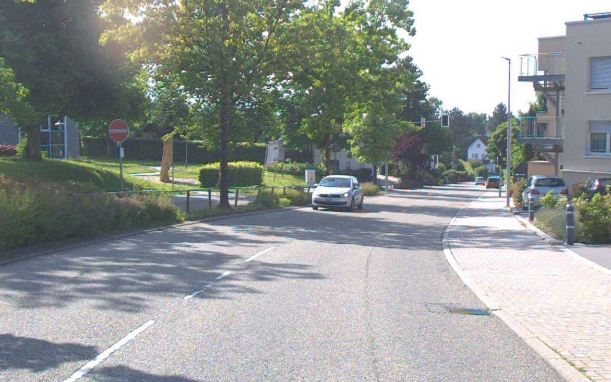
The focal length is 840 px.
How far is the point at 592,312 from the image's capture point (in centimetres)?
979

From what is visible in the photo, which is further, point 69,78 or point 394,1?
point 394,1

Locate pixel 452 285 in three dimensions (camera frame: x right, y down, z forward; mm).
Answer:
(2156, 1316, 12472)

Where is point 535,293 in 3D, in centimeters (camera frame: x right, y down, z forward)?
(310, 131, 1155)

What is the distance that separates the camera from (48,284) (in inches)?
440

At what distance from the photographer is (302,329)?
8.52 m

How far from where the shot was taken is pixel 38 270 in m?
12.8

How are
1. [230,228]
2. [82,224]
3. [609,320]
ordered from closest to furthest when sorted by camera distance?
[609,320]
[82,224]
[230,228]

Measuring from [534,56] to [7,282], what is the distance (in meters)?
36.9

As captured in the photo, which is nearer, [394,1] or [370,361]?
[370,361]

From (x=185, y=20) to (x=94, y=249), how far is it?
48.1 feet

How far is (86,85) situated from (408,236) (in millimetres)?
24863

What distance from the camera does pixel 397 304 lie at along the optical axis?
10452mm

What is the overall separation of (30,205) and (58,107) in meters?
24.9

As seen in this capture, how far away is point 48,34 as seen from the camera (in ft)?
126

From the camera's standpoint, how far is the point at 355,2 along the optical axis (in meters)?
50.6

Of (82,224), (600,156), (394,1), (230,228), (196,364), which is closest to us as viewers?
(196,364)

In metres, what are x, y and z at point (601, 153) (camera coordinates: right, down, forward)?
(14.26, -1.71, 41.25)

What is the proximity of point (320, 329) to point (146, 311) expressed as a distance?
2055mm

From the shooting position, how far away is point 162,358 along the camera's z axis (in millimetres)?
7006

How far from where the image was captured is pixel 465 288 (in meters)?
12.2

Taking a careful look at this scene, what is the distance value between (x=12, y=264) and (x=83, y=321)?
523 cm

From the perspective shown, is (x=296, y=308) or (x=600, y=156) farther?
(x=600, y=156)
